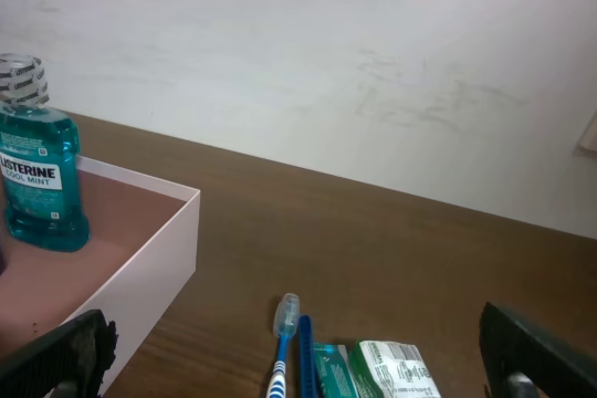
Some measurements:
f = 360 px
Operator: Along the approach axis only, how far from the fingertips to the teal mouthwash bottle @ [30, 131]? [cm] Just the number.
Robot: 20.7
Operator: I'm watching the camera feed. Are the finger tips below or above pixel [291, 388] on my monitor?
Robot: Above.
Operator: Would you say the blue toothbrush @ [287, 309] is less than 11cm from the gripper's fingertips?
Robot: No.
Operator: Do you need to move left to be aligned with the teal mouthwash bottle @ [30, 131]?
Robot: Yes.
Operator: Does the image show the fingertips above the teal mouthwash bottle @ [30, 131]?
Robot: No.
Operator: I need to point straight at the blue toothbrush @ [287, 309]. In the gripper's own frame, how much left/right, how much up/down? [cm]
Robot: 0.5 right / 14.6 down
